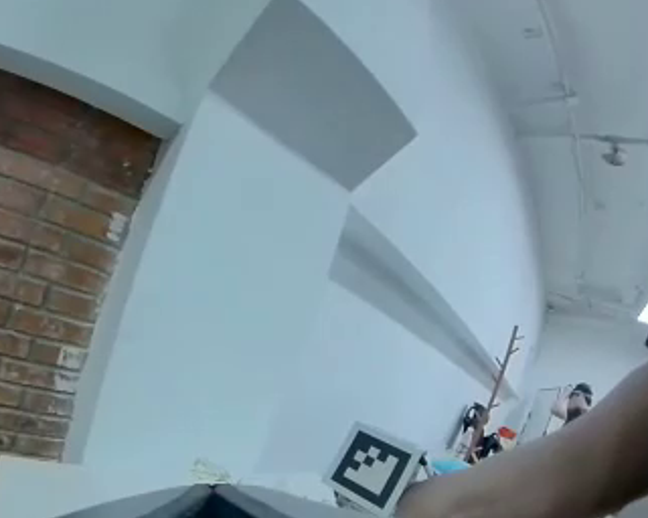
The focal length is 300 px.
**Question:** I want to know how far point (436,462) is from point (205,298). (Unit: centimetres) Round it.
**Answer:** 154 centimetres

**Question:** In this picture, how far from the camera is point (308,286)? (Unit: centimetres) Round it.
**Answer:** 70 centimetres

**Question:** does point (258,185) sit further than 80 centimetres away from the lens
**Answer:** no

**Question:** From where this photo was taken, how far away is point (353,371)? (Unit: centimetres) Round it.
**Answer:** 119 centimetres

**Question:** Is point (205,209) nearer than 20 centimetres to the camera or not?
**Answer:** no

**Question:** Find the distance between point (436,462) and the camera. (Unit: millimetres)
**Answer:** 1403 millimetres

